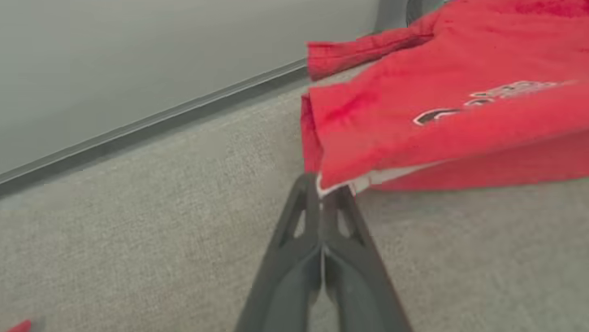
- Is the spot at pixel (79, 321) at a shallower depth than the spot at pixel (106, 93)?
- yes
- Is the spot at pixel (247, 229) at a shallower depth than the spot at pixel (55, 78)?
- yes
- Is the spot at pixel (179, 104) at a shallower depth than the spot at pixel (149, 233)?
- no
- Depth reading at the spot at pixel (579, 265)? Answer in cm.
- about 19.1 cm
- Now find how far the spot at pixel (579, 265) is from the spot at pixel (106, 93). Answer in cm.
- about 44.3 cm
